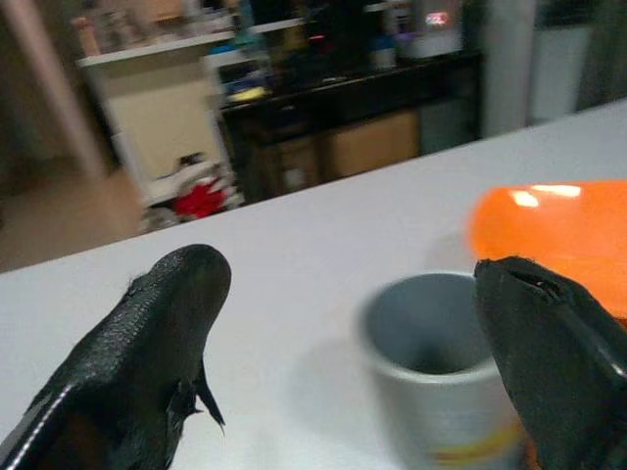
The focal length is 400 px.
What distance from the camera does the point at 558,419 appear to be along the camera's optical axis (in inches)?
2.74

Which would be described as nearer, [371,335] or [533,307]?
[533,307]

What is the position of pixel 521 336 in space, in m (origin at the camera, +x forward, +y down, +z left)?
(0.080, 0.020, -0.041)

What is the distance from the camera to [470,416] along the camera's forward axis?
7.31 inches

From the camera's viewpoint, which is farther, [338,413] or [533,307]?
[338,413]

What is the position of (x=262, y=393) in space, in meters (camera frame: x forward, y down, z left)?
(0.287, 0.113, 0.040)

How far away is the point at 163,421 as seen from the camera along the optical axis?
66 mm

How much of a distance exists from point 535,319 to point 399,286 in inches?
6.58

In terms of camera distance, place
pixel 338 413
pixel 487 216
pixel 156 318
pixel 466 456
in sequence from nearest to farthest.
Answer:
pixel 156 318 < pixel 466 456 < pixel 338 413 < pixel 487 216

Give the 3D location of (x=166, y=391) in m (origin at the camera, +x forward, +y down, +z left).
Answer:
(0.067, 0.026, 0.026)

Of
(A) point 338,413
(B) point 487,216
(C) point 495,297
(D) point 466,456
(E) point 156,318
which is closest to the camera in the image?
(E) point 156,318

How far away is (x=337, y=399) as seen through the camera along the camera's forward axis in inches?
10.68

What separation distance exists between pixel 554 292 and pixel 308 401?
232 mm

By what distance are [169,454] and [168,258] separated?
3.7cm

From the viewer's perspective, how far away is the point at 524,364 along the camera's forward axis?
3.14 inches

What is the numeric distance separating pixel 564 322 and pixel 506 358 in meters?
0.02

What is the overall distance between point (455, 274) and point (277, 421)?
150 millimetres

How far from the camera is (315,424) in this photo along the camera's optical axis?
0.26 m

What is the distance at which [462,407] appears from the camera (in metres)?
0.18

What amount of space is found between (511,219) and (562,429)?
1.129ft

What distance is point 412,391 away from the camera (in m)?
0.19

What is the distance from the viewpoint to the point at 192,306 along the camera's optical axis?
8.0cm

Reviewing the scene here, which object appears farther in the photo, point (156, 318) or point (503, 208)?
point (503, 208)
